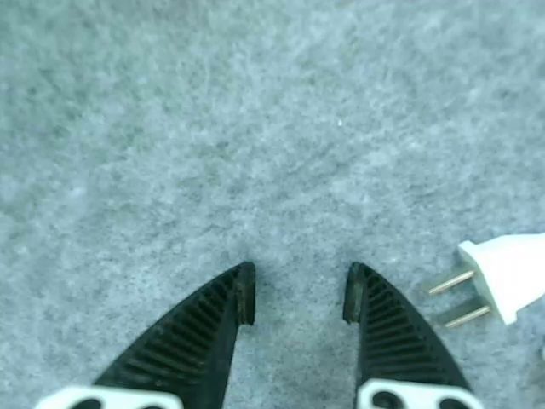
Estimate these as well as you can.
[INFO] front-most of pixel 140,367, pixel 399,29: pixel 140,367
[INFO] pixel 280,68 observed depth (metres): 0.141
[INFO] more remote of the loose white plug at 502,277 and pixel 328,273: pixel 328,273
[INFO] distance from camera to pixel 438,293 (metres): 0.153
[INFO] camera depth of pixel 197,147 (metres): 0.151
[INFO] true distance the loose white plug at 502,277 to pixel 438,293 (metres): 0.027
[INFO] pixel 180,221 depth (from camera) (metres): 0.159
